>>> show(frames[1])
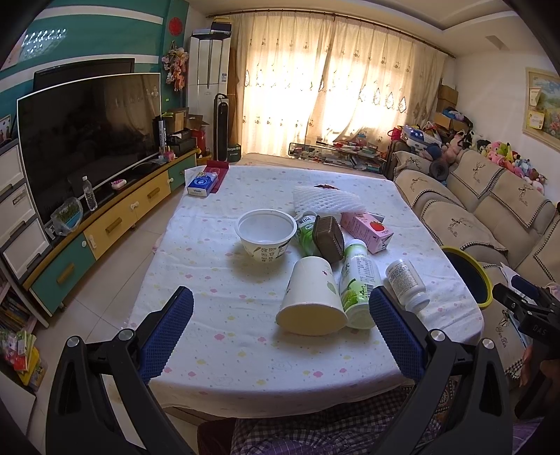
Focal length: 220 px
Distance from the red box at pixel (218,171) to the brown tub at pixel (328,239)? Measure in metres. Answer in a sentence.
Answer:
A straight line from the brown tub at pixel (328,239) to the red box at pixel (218,171) would be 0.400 m long.
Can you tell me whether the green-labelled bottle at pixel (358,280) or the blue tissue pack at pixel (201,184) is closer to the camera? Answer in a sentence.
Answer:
Of the two, the green-labelled bottle at pixel (358,280) and the blue tissue pack at pixel (201,184), the one nearest the camera is the green-labelled bottle.
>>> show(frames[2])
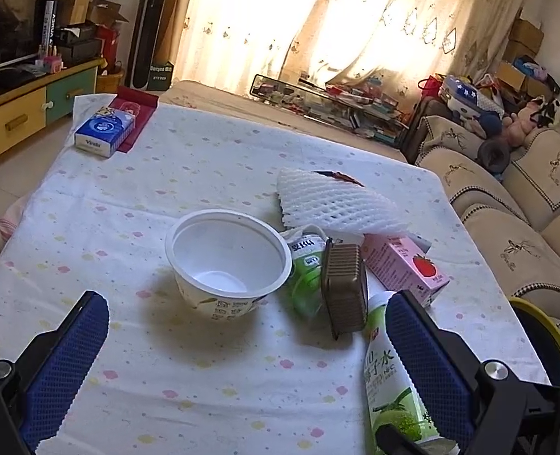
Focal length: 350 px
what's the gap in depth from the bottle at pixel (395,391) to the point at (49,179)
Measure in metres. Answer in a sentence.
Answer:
Behind the bottle at pixel (395,391), at a greater camera distance, sits the point at (49,179), by 0.110 m.
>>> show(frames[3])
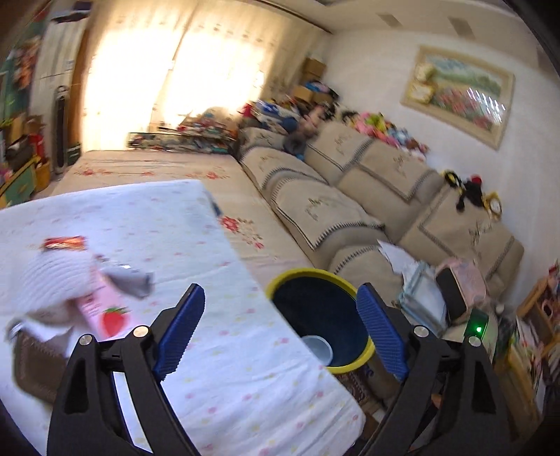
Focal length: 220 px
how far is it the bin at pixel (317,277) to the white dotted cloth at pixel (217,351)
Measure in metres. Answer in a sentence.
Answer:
Measured in 3D, the distance from the bin at pixel (317,277) to the white dotted cloth at pixel (217,351) is 0.292 m.
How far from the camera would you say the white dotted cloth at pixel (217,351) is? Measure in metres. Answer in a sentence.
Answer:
The white dotted cloth at pixel (217,351) lies at roughly 0.213 m from the camera.
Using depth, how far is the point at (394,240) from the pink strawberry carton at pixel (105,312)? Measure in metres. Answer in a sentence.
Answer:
Taking depth into account, the point at (394,240) and the pink strawberry carton at pixel (105,312) are 1.521 m apart.
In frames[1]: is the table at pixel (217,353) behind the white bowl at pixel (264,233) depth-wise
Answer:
No.
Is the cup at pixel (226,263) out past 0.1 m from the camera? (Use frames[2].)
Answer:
Yes.
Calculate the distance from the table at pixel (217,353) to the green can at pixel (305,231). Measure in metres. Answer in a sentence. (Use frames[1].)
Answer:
The real-world distance between the table at pixel (217,353) and the green can at pixel (305,231) is approximately 0.224 m.
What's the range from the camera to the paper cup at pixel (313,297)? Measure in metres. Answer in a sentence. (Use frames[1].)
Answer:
The scene depth at the paper cup at pixel (313,297) is 0.217 m.
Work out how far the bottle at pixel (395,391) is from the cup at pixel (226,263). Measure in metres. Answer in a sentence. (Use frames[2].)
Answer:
The actual distance between the bottle at pixel (395,391) and the cup at pixel (226,263) is close to 0.177 m.
